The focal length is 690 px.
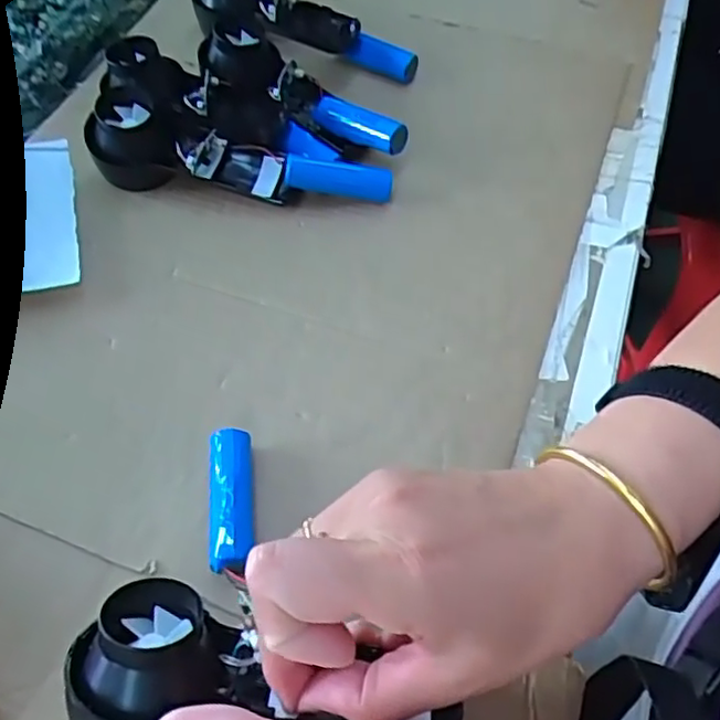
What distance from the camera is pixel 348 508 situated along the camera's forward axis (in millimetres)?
237

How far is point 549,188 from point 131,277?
30.6cm

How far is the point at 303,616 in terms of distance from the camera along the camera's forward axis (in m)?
0.201

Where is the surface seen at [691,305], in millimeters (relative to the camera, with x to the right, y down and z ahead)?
(445, -73, 922)

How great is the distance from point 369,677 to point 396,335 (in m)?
0.220

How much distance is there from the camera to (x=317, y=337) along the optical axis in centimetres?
42.2

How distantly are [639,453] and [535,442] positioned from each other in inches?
4.98

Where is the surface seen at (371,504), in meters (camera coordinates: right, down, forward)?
(0.004, 0.047, 0.226)

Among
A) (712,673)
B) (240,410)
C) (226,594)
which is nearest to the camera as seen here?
(712,673)

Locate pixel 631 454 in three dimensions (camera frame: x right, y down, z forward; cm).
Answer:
(10.1, 3.5, 25.5)

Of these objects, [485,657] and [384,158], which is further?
[384,158]

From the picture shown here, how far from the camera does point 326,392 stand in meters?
0.399

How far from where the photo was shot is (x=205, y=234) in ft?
1.535

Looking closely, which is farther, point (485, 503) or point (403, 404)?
point (403, 404)

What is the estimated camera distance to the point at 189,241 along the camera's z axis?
1.522 ft

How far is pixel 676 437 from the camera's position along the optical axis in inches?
10.13

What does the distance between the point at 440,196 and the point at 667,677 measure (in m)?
0.328

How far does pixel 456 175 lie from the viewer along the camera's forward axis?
49.7 centimetres

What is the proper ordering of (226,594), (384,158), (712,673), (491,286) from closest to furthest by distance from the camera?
(712,673) → (226,594) → (491,286) → (384,158)

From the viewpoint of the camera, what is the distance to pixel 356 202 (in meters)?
0.479

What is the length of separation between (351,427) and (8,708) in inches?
8.26

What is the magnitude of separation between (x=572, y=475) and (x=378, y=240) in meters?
0.253
